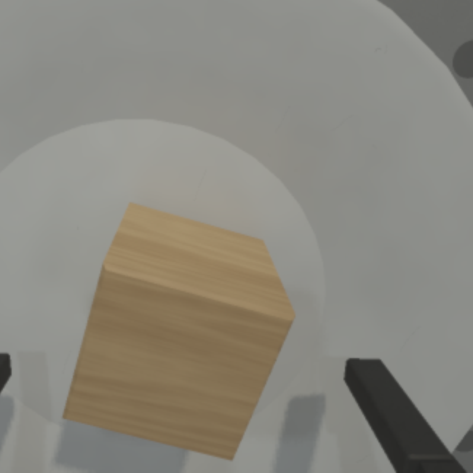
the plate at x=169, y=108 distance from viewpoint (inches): 4.3
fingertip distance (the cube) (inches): 1.1
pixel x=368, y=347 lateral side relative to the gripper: right
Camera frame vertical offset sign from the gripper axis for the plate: up
